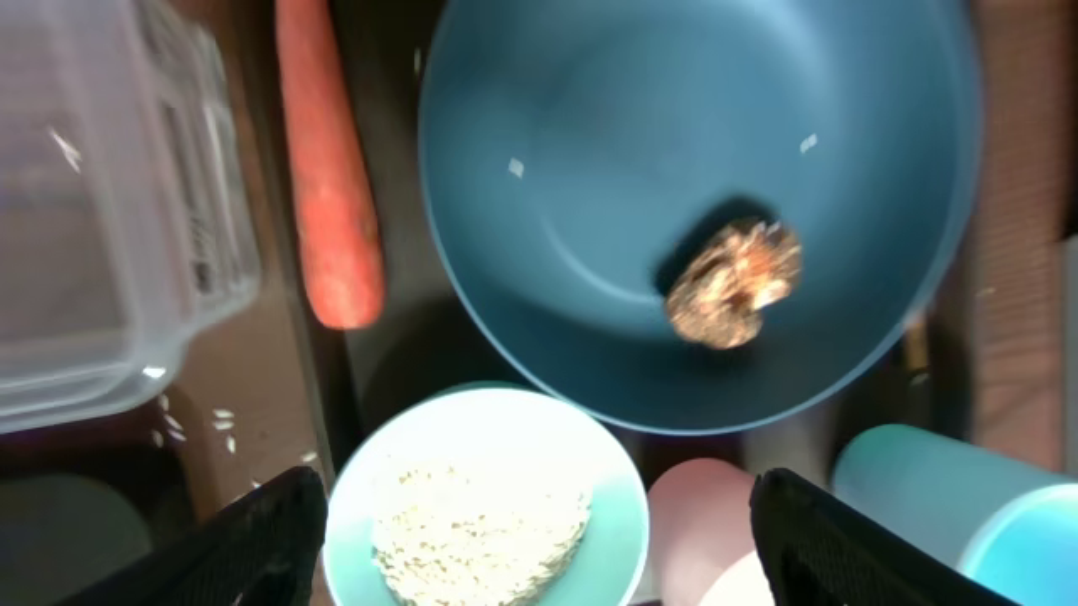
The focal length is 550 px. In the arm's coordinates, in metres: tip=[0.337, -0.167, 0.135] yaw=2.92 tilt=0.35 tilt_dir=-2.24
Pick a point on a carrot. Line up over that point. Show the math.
Carrot: at (330, 187)
Spot straight below the gripper: (488, 336)
Error right in the image ≈ -0.057 m
Error up in the image ≈ 0.060 m
Image right, in the arm's axes = (cos(yaw), sin(yaw)) = (cos(2.92), sin(2.92)) = (-0.976, 0.220)
Image up, in the arm's axes = (-sin(yaw), cos(yaw)) = (-0.220, -0.976)
Move = error right × image right + error up × image up = -0.057 × (-0.976, 0.220) + 0.060 × (-0.220, -0.976) = (0.042, -0.071) m
Target = tip + move = (0.337, -0.167) + (0.042, -0.071) = (0.379, -0.238) m
Distance to move = √(0.042² + (-0.071)²) = 0.082 m
Lined up before moving (within 0.02 m)? 0.082 ≥ 0.02, so no
